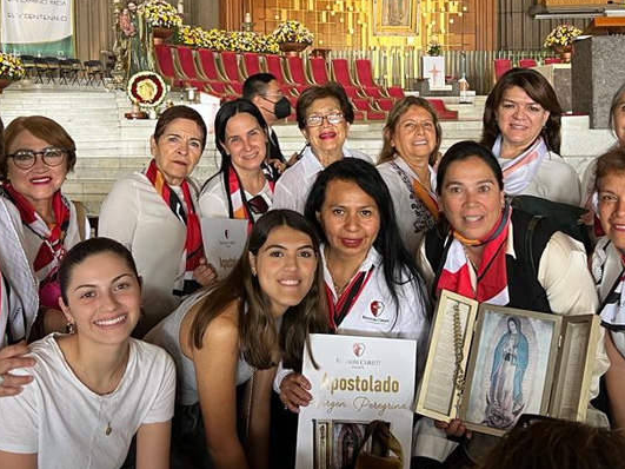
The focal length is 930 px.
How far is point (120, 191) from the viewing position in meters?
3.45

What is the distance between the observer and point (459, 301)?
8.35 feet

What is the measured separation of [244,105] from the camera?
370 centimetres

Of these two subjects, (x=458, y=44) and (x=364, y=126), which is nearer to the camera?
(x=364, y=126)

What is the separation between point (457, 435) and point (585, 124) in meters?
3.90

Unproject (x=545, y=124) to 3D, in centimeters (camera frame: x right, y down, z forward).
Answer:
(86, -41, 345)

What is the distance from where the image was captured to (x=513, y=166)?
341cm

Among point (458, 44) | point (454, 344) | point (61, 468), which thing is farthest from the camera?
point (458, 44)

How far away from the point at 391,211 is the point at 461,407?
2.12 ft

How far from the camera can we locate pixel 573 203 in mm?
3430

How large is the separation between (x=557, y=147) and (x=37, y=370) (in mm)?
2191

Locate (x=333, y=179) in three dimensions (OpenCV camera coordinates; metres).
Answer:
(0.06, -0.17, 2.87)

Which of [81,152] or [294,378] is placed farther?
[81,152]

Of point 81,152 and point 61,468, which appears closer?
point 61,468

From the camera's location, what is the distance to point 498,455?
3.84 feet

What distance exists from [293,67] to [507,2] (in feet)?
17.6

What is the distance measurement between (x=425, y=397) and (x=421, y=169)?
4.50ft

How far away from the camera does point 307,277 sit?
259cm

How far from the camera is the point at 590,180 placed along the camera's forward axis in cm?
332

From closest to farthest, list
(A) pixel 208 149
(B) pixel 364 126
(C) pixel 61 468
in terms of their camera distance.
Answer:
(C) pixel 61 468
(A) pixel 208 149
(B) pixel 364 126

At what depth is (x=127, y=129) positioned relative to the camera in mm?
10058

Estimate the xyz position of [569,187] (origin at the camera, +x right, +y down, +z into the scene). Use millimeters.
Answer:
(930, -169, 3398)

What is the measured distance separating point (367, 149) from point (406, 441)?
6559 millimetres
